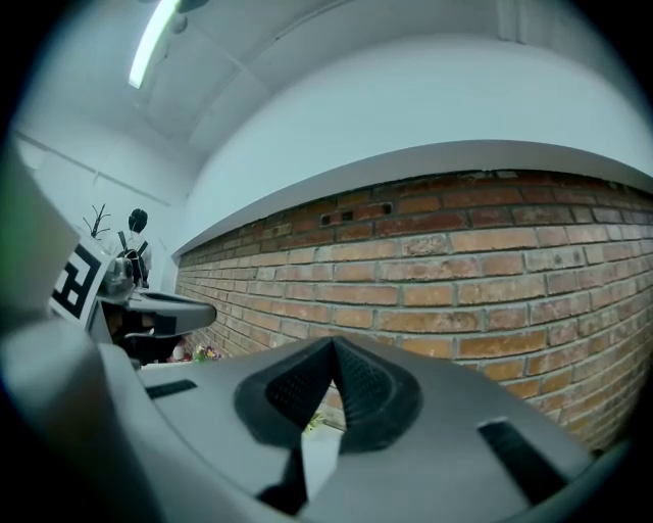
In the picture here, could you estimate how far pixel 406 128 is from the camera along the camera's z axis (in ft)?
0.843

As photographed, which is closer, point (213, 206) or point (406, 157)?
point (406, 157)

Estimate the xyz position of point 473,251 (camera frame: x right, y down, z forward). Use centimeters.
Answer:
(31.9, -1.9, 27.2)

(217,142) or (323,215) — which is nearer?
(323,215)

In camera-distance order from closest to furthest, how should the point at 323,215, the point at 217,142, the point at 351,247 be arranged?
the point at 351,247, the point at 323,215, the point at 217,142

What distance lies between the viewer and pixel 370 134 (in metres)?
0.298

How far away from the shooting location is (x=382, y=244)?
383 millimetres

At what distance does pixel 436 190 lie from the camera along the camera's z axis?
342 millimetres

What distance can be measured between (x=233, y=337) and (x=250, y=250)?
16.38 inches

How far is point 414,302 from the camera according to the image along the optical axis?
31.3 cm

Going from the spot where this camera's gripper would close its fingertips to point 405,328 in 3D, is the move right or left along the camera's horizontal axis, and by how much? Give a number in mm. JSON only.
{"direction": "right", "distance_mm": 172}

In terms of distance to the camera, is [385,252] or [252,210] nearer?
[385,252]

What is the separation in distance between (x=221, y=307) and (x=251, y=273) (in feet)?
1.039

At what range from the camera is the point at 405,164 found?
11.85 inches

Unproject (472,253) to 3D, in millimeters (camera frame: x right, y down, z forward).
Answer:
(316, -14, 272)

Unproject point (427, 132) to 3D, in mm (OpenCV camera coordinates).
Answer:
(199, -268, 235)

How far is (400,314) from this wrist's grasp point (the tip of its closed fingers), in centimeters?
27.9

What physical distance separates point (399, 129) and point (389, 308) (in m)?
0.413

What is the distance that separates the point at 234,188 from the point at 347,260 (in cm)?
65.8

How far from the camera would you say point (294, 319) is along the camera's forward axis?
0.457 meters

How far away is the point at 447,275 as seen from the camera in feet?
0.958

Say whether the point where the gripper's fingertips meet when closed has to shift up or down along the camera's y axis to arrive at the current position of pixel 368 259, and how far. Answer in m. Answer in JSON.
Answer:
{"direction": "up", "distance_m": 0.053}

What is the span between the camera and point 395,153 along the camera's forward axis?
10.78 inches

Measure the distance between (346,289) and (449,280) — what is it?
249mm

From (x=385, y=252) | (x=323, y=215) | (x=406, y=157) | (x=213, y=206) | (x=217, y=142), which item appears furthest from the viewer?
(x=217, y=142)

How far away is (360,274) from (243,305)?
1.743ft

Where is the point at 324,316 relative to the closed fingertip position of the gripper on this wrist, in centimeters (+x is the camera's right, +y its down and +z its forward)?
(-1.2, 10.2, 30.3)
